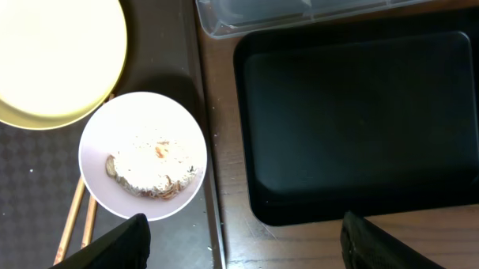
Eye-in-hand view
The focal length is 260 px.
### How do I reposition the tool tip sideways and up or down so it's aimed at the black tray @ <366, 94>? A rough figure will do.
0.14 m to the right and 0.00 m up.

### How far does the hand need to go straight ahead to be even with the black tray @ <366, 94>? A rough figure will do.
Estimated 0.21 m.

